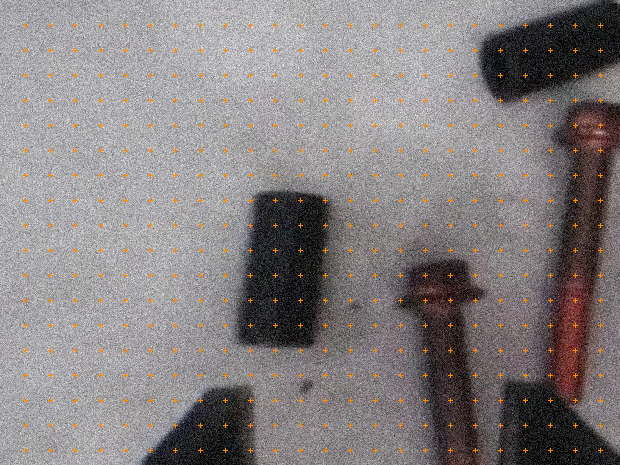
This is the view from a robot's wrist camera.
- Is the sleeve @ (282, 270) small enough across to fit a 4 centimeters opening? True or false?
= true
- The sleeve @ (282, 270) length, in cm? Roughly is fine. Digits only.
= 4
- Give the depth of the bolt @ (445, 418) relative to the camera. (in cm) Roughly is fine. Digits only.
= 19
